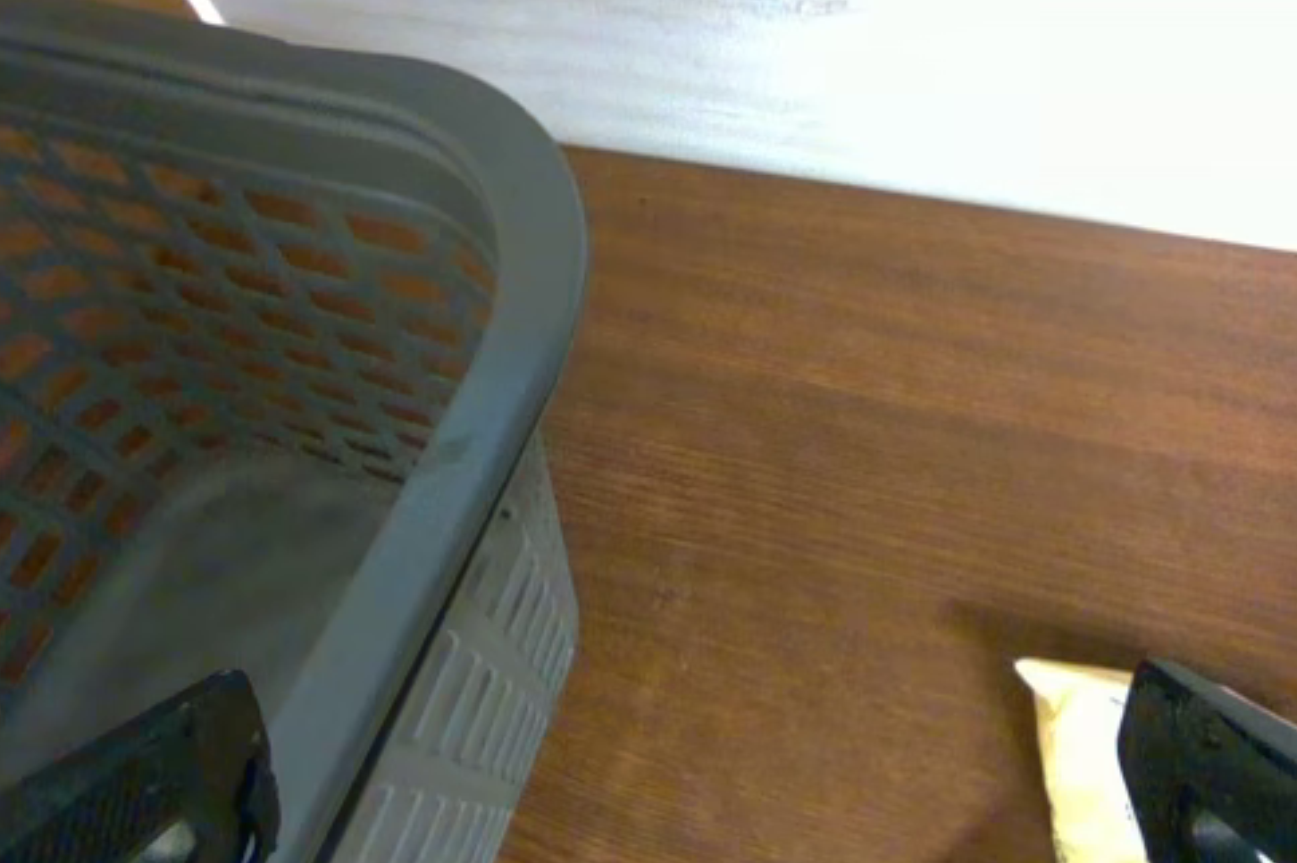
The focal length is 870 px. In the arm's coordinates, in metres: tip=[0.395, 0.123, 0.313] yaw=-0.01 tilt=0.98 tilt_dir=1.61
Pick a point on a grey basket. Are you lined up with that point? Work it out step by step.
Grey basket: pixel (271, 320)
Spot straight below the gripper: (752, 860)
Error right in the picture ≈ -0.169 m
Error up in the picture ≈ 0.167 m
Picture right, in the arm's axes = (cos(yaw), sin(yaw)) = (cos(-0.01), sin(-0.01)) = (1.000, -0.010)
Picture up, in the arm's axes = (-sin(yaw), cos(yaw)) = (0.010, 1.000)
Move = error right × picture right + error up × picture up = -0.169 × (1.000, -0.010) + 0.167 × (0.010, 1.000) = (-0.167, 0.169) m
Target = tip + move = (0.395, 0.123) + (-0.167, 0.169) = (0.228, 0.292) m
Length of the move = √((-0.167)² + 0.169²) = 0.238 m
Lined up (within 0.02 m)? 0.238 ≥ 0.02, so no
